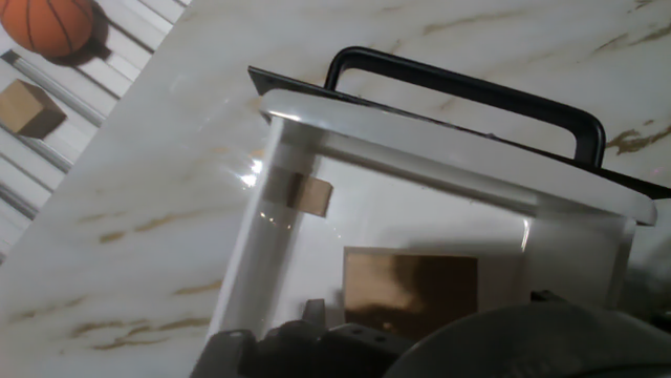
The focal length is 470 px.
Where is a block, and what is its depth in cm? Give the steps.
Position in the image: (31, 114)
Opposite edges: (10, 128), (46, 93)
Span in the image = sqrt((46 - 10)**2 + (128 - 93)**2) = 50 px
Physical span ~ 3.9 cm
Depth = focal length * physical span / span in the image = 470 * 3.9 / 50 = 36.7 cm
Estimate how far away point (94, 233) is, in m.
0.375
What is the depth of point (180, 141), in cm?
37.8
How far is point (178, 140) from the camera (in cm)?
37.8
